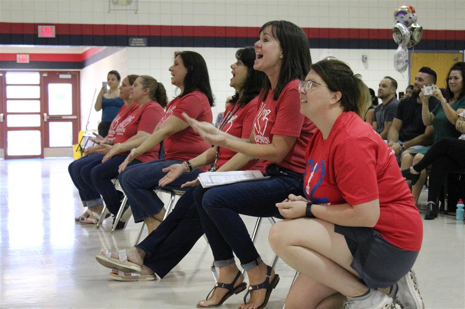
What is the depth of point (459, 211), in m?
4.828
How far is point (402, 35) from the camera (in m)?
7.965
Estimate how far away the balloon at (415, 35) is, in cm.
803.9
